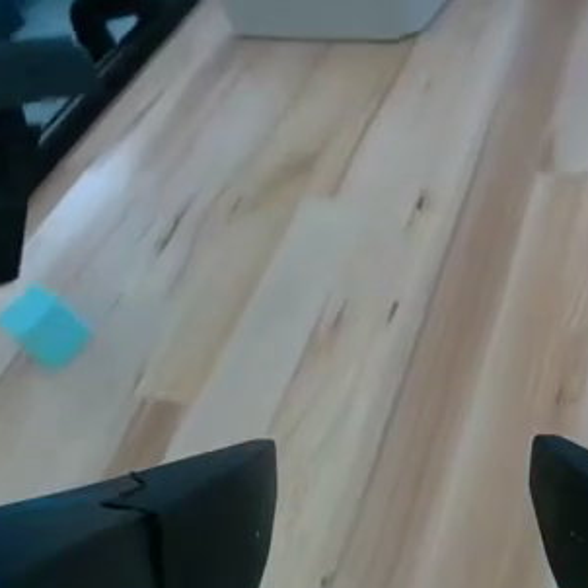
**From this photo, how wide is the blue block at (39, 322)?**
about 4.1 centimeters

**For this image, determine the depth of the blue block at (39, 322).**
about 33.2 centimeters

